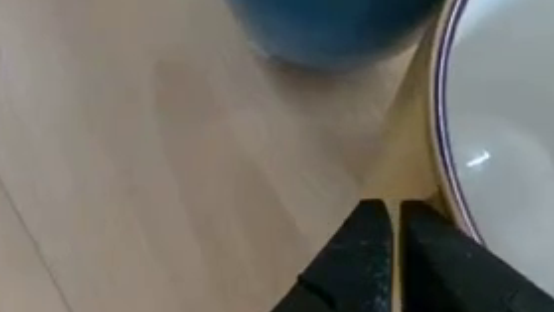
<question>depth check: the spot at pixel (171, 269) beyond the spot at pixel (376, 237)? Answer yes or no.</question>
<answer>Yes.</answer>
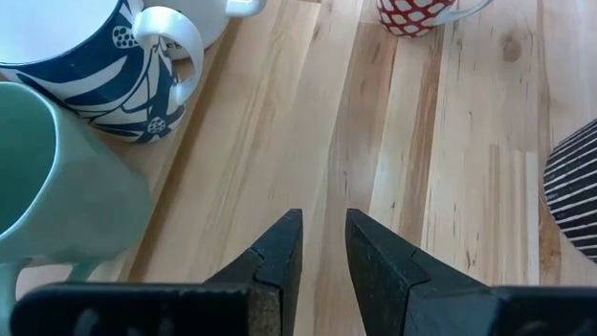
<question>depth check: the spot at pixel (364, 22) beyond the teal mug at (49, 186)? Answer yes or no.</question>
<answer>Yes.</answer>
